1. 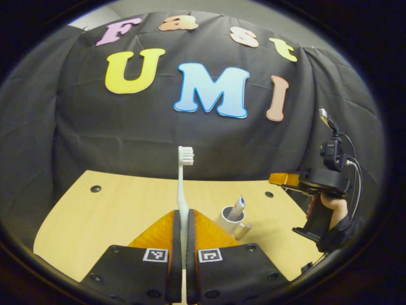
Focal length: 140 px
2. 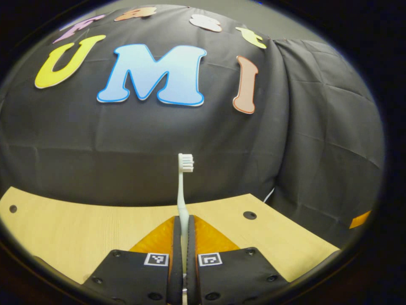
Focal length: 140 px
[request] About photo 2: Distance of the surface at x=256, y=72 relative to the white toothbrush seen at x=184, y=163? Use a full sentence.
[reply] The surface at x=256, y=72 lies at a distance from the white toothbrush seen at x=184, y=163 of about 76.4 cm.
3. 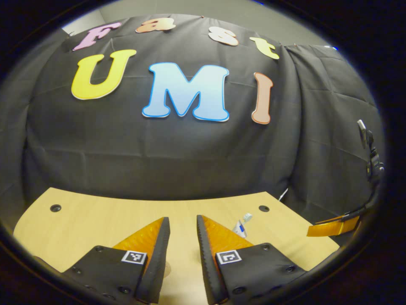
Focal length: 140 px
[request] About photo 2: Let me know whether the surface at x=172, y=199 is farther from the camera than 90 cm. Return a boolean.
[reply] false
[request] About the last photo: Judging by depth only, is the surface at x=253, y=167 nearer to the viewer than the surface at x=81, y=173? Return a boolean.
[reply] false
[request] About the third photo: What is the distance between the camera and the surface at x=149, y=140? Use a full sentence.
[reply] The estimated depth of the surface at x=149, y=140 from the camera is 56.8 cm.
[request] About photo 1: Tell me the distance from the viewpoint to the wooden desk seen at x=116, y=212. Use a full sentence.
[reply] The camera is separated from the wooden desk seen at x=116, y=212 by 36.6 cm.
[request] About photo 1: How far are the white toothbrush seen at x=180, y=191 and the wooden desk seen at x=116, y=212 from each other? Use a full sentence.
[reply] The Euclidean distance from the white toothbrush seen at x=180, y=191 to the wooden desk seen at x=116, y=212 measures 40.6 cm.
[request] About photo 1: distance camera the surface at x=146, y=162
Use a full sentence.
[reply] The distance from the camera to the surface at x=146, y=162 is 74.2 cm.
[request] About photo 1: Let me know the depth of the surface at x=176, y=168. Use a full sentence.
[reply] The image puts the surface at x=176, y=168 at a depth of 79.1 cm.
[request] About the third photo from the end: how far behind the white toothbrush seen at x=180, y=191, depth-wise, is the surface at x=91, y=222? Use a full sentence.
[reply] From the viewpoint, the surface at x=91, y=222 is farther than the white toothbrush seen at x=180, y=191 by approximately 11.9 cm.
